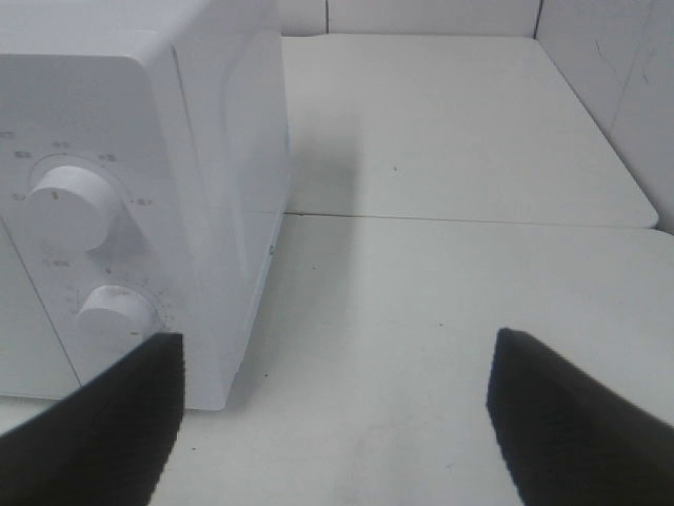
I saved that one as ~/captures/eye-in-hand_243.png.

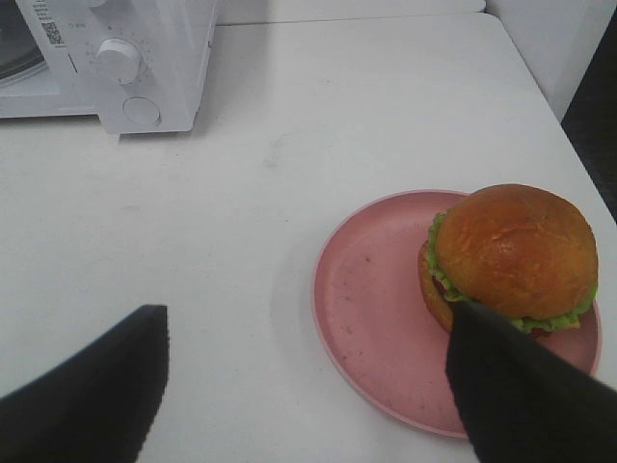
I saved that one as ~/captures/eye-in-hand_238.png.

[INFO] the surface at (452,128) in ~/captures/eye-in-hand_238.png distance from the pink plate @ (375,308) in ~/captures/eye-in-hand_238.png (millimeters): 246
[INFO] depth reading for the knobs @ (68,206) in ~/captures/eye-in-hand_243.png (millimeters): 233
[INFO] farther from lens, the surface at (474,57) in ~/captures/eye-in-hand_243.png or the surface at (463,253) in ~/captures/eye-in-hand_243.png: surface at (474,57) in ~/captures/eye-in-hand_243.png
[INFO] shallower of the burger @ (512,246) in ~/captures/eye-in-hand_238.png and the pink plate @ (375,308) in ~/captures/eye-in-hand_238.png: burger
